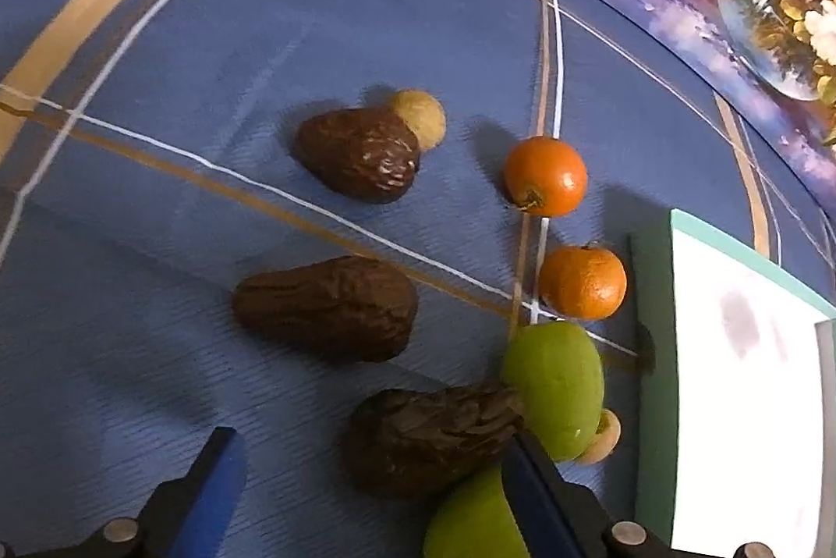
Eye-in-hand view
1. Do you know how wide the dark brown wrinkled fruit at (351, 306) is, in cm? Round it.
Approximately 3 centimeters.
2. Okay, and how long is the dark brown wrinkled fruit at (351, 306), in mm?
It's about 56 millimeters long.
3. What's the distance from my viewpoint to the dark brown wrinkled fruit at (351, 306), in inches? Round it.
Somewhere near 5 inches.
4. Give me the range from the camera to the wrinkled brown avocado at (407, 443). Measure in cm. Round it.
The wrinkled brown avocado at (407, 443) sits about 13 centimeters away.
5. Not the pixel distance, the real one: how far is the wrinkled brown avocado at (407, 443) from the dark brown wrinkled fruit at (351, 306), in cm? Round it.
They're about 4 centimeters apart.
